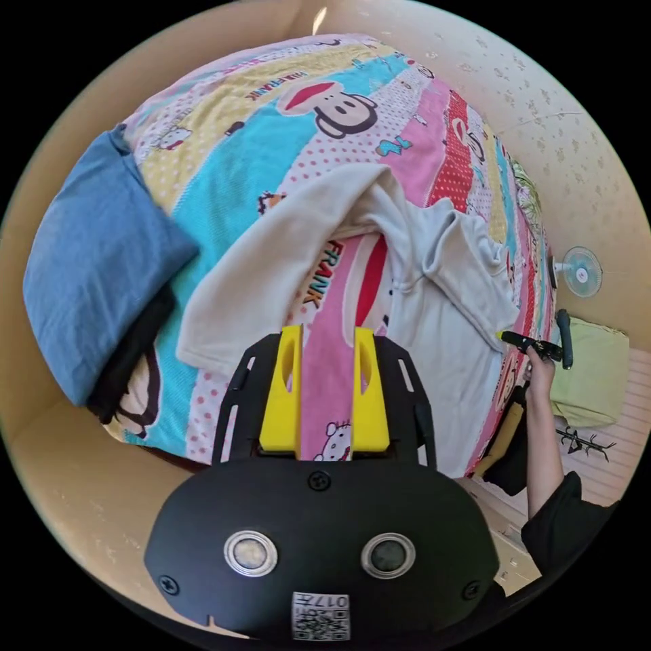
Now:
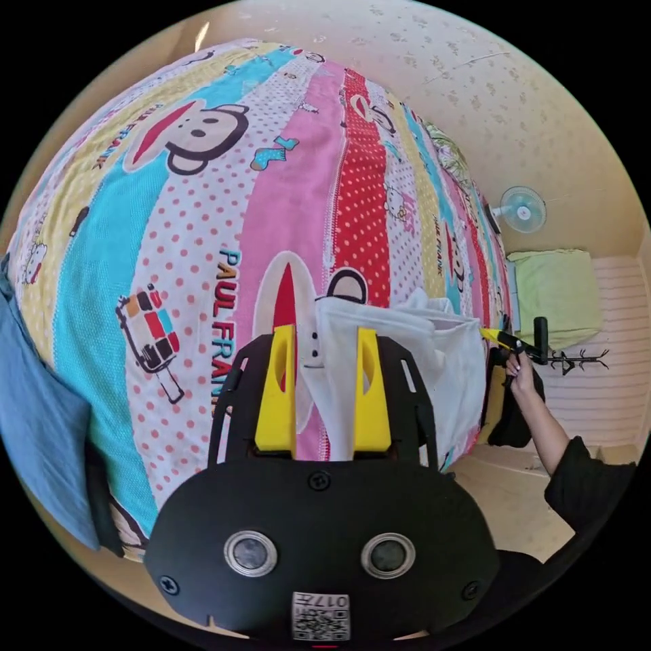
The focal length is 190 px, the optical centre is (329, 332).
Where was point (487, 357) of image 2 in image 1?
[511, 392]
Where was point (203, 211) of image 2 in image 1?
[340, 166]
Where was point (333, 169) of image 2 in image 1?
[432, 174]
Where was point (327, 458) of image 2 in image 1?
hidden
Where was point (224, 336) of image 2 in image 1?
[333, 249]
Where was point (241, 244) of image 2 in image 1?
hidden
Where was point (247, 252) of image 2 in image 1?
hidden
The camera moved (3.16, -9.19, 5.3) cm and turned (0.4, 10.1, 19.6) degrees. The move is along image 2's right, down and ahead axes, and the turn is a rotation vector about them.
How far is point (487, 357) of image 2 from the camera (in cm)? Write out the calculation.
Same point in image 1: (511, 392)
Lens distortion: too large to triangulate
Estimated depth ≈ 55.5 cm
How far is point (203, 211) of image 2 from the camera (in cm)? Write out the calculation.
Same point in image 1: (340, 166)
Lens distortion: too large to triangulate
Estimated depth ≈ 14.7 cm
